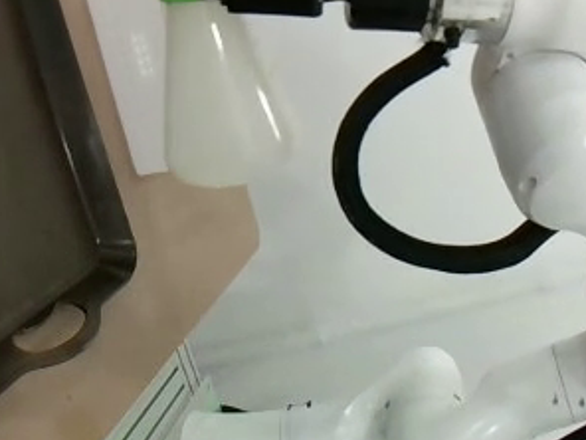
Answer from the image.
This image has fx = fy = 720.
From where this photo was taken, how far away is the point at 315,123? No need to be exact.
1.8 m
From where this photo was taken, how far away is the point at 268,272? No need to be exact.
1.9 m
From where this photo was taken, how far away is the point at 270,345? No need to be exact.
2.0 m
From where this photo was taken, how far away is the point at 222,337? No need to be exact.
2.0 m
From where this photo was taken, how far away is the point at 515,100? No need to be exact.
0.5 m
From where this photo was taken, how far away is the point at 208,215? No need to be exact.
0.9 m
